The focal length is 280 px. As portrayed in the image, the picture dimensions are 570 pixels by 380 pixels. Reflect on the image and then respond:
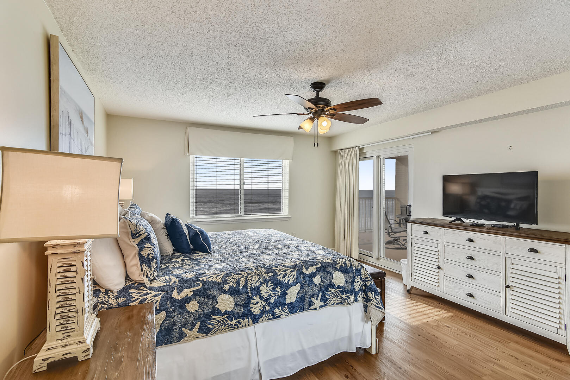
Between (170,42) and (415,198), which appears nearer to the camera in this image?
(170,42)

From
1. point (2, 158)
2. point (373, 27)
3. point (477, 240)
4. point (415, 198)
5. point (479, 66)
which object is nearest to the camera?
point (2, 158)

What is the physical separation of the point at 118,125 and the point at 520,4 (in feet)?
15.5

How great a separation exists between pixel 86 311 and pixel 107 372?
0.84 ft

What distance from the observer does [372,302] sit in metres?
2.38

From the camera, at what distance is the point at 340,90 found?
3.19 m

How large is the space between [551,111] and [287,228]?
417 cm

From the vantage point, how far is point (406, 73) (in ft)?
8.83

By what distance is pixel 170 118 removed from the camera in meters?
4.42

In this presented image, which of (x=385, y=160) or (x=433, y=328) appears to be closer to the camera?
(x=433, y=328)

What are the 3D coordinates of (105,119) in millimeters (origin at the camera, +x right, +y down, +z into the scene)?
(-2621, -1039, 4031)

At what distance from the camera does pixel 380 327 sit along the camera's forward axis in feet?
9.43

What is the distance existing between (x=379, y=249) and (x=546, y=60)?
3598mm

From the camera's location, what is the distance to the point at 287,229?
5578 mm

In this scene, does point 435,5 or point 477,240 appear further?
point 477,240

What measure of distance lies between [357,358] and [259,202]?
3.42 meters

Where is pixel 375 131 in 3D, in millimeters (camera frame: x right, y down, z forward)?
(1578, -1027, 4793)

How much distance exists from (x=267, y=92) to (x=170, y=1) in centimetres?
162

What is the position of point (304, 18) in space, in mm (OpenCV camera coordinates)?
(133, -1141, 1834)

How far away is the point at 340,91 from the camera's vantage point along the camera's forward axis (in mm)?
3201

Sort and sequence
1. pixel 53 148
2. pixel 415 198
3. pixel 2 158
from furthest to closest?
pixel 415 198 → pixel 53 148 → pixel 2 158

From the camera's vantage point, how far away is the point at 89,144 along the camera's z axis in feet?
8.83

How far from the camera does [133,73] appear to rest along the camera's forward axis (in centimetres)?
271
